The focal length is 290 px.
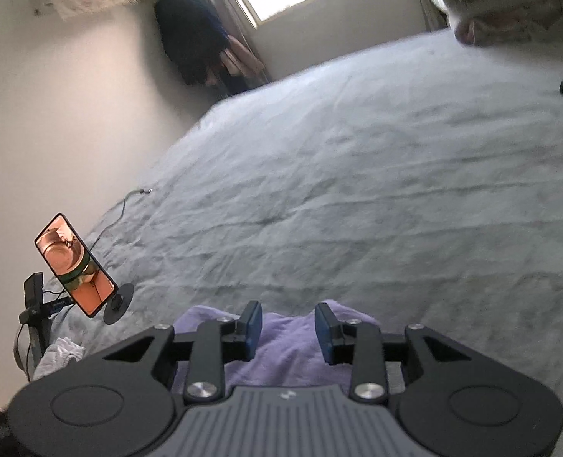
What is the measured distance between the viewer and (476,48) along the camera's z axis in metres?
0.564

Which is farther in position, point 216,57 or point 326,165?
point 216,57

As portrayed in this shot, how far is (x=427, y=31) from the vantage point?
5.229 feet

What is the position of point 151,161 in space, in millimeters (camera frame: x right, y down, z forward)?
(-961, -504, 1930)

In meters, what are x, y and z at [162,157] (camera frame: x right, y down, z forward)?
(-0.598, -0.359, 1.324)

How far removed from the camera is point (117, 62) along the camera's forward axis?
1.673m

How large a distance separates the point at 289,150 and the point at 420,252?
0.367m

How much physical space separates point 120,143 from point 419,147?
6.462ft

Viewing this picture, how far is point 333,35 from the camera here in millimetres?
1930

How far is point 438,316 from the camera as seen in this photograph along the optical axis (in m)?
0.168

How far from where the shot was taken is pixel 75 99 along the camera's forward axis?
141.1cm

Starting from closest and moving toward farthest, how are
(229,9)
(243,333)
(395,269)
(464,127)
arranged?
1. (243,333)
2. (395,269)
3. (464,127)
4. (229,9)

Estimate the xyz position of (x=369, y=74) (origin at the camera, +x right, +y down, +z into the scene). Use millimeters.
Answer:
(261, -465, 740)

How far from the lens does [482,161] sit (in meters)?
0.254

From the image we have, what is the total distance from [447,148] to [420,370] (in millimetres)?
327

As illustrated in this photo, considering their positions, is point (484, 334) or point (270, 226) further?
point (270, 226)

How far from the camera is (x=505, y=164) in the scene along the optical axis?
0.232 m

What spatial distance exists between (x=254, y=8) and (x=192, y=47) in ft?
2.271

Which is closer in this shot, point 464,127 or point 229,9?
point 464,127

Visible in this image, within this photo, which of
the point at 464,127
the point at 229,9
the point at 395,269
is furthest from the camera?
the point at 229,9

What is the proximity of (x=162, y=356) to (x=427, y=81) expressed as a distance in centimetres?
66.9

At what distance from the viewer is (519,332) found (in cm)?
12.4

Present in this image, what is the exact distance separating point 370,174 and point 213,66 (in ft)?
7.574
